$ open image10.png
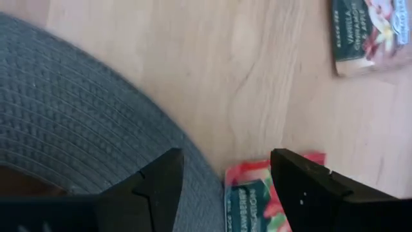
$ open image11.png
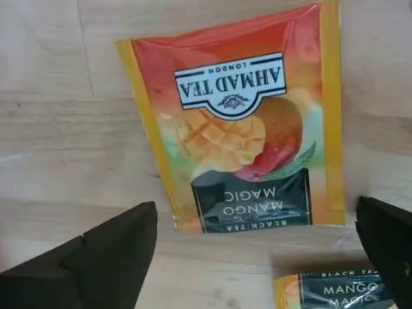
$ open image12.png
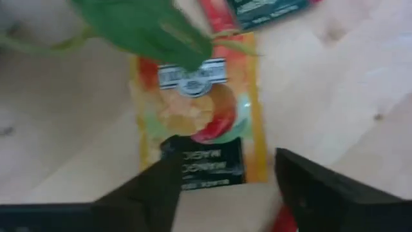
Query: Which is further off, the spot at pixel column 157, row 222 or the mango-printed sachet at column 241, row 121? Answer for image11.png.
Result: The spot at pixel column 157, row 222 is farther.
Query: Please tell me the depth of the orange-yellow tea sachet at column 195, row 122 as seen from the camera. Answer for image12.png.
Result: It's about 0.107 m away.
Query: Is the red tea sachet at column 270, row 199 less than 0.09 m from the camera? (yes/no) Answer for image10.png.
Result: no
